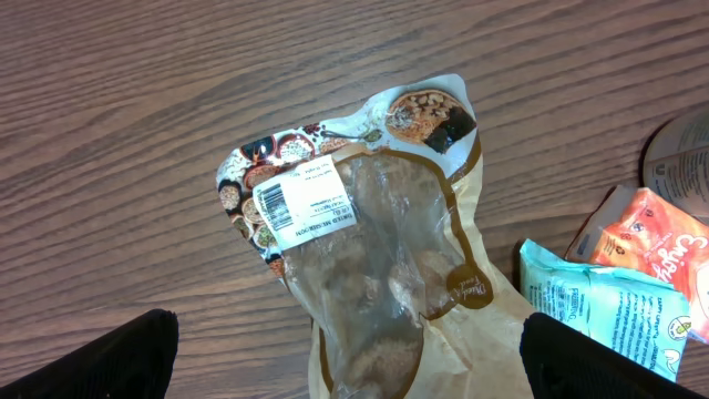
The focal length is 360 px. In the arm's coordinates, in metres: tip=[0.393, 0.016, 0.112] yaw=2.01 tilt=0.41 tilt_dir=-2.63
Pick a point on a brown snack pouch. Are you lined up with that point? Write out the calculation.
Brown snack pouch: pixel (390, 249)
Spot straight below the gripper: (357, 261)
Gap right in the picture ≈ 0.016 m
Gap up in the picture ≈ 0.007 m
Picture right, in the arm's axes = (cos(yaw), sin(yaw)) = (cos(2.01), sin(2.01)) = (-0.425, 0.905)
Picture up, in the arm's axes = (-sin(yaw), cos(yaw)) = (-0.905, -0.425)
Move = gap right · picture right + gap up · picture up = 0.016 · (-0.425, 0.905) + 0.007 · (-0.905, -0.425) = (-0.013, 0.012) m
New position = tip + move = (0.393, 0.016) + (-0.013, 0.012) = (0.380, 0.028) m
Distance to move = √((-0.013)² + 0.012²) = 0.018 m
Lined up (within 0.02 m)? 0.018 < 0.02, so yes
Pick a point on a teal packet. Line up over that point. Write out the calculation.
Teal packet: pixel (586, 310)
Spot straight below the gripper: (357, 261)
Gap right in the picture ≈ 0.112 m
Gap up in the picture ≈ -0.021 m
Picture right, in the arm's axes = (cos(yaw), sin(yaw)) = (cos(2.01), sin(2.01)) = (-0.425, 0.905)
Picture up, in the arm's axes = (-sin(yaw), cos(yaw)) = (-0.905, -0.425)
Move = gap right · picture right + gap up · picture up = 0.112 · (-0.425, 0.905) + (-0.021) · (-0.905, -0.425) = (-0.029, 0.110) m
New position = tip + move = (0.393, 0.016) + (-0.029, 0.110) = (0.364, 0.126) m
Distance to move = √((-0.029)² + 0.110²) = 0.114 m
Lined up to begin with (within 0.02 m)? 0.114 ≥ 0.02, so no
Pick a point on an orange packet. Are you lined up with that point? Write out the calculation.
Orange packet: pixel (654, 249)
Spot straight below the gripper: (357, 261)
Gap right in the picture ≈ 0.148 m
Gap up in the picture ≈ 0.009 m
Picture right, in the arm's axes = (cos(yaw), sin(yaw)) = (cos(2.01), sin(2.01)) = (-0.425, 0.905)
Picture up, in the arm's axes = (-sin(yaw), cos(yaw)) = (-0.905, -0.425)
Move = gap right · picture right + gap up · picture up = 0.148 · (-0.425, 0.905) + 0.009 · (-0.905, -0.425) = (-0.071, 0.130) m
New position = tip + move = (0.393, 0.016) + (-0.071, 0.130) = (0.322, 0.146) m
Distance to move = √((-0.071)² + 0.130²) = 0.148 m
Lined up (within 0.02 m)? 0.148 ≥ 0.02, so no
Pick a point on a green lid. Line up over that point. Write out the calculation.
Green lid: pixel (681, 155)
Spot straight below the gripper: (357, 261)
Gap right in the picture ≈ 0.161 m
Gap up in the picture ≈ 0.056 m
Picture right, in the arm's axes = (cos(yaw), sin(yaw)) = (cos(2.01), sin(2.01)) = (-0.425, 0.905)
Picture up, in the arm's axes = (-sin(yaw), cos(yaw)) = (-0.905, -0.425)
Move = gap right · picture right + gap up · picture up = 0.161 · (-0.425, 0.905) + 0.056 · (-0.905, -0.425) = (-0.119, 0.122) m
New position = tip + move = (0.393, 0.016) + (-0.119, 0.122) = (0.274, 0.138) m
Distance to move = √((-0.119)² + 0.122²) = 0.170 m
Lined up to begin with (within 0.02 m)? 0.170 ≥ 0.02, so no
